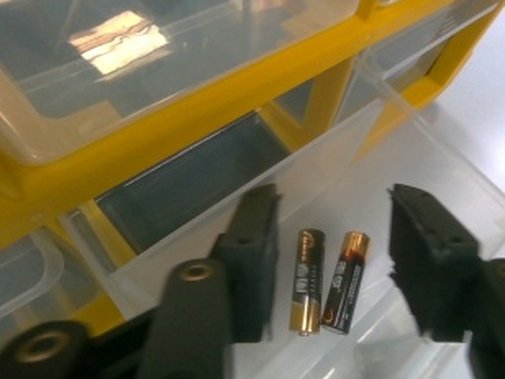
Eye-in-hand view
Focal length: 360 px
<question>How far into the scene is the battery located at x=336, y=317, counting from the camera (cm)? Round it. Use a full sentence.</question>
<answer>From the lens, the battery located at x=336, y=317 is about 16 centimeters away.</answer>
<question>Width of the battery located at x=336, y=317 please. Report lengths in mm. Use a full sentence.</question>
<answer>The estimated width of the battery located at x=336, y=317 is 13 millimeters.</answer>
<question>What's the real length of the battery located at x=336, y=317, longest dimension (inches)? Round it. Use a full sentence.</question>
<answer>The real-world length of the battery located at x=336, y=317 comes to approximately 2 inches.</answer>
